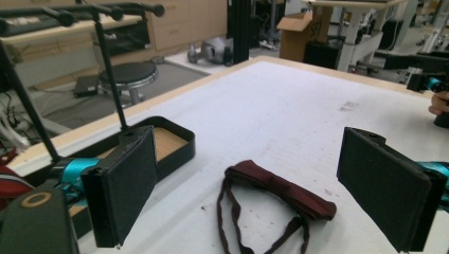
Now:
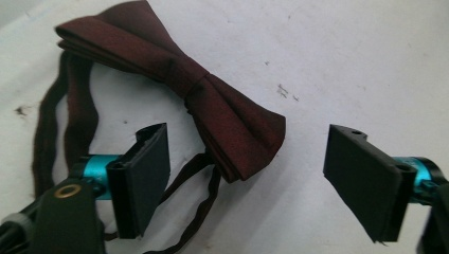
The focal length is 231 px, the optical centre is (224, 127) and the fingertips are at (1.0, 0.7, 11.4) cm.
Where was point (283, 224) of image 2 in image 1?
out of view
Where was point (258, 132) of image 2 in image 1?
[322, 204]
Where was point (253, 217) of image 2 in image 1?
out of view
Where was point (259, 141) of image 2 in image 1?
[324, 208]
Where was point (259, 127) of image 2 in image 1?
[322, 203]
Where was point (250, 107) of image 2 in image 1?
[314, 195]
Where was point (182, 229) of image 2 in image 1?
out of view
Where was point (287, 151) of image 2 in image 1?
[343, 222]
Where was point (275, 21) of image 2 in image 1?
[313, 162]
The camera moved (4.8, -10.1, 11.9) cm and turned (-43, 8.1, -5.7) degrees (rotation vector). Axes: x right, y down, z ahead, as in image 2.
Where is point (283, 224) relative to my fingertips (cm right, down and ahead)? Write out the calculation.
Match in image 1: out of view, so can't triangulate
Depth by eye ≈ 12.8 cm
Right of the camera = (x - centre x) * depth / focal length = (283 - 224) * 12.8 / 231 = 3.3 cm
Down from the camera = (y - centre y) * depth / focal length = (224 - 127) * 12.8 / 231 = 5.4 cm
Offset = (right, down, depth) - fingertips = (3.3, 5.4, 12.8) - (1.0, 0.7, 11.4) = (2.3, 4.7, 1.4) cm
Between the fingers? no
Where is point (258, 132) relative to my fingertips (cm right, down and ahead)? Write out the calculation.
Match in image 1: (322, 204)
Lens distortion: small
Corrected for the turn = (322, 204) rotated by (43, -8.1, 5.7) degrees = (287, 30)
Disparity in y = 30 - 132 = -102 px
Pixels from centre = 30 - 127 = -97 px
Depth = (focal length * move down - pixels from centre * move ahead) / disparity = (231 * (-10.1) - (-97) * 11.9) / (-102) = (-2333.1 - (-1154.3)) / (-102) = -1178.8 / (-102) = 11.6 cm
Right of the camera = (x - centre x) * depth / focal length = (258 - 224) * 11.6 / 231 = 1.7 cm
Down from the camera = (y - centre y) * depth / focal length = (132 - 127) * 11.6 / 231 = 0.3 cm
Offset = (right, down, depth) - fingertips = (1.7, 0.3, 11.6) - (1.0, 0.7, 11.4) = (0.7, -0.4, 0.2) cm
Between the fingers? yes
